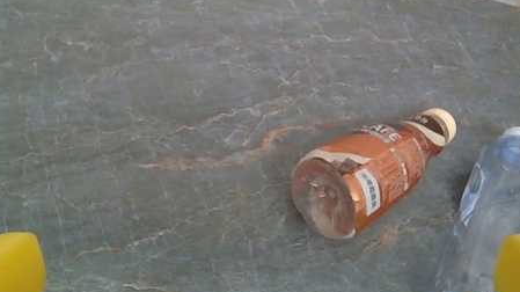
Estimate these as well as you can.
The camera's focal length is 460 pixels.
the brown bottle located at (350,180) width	5.2 centimeters
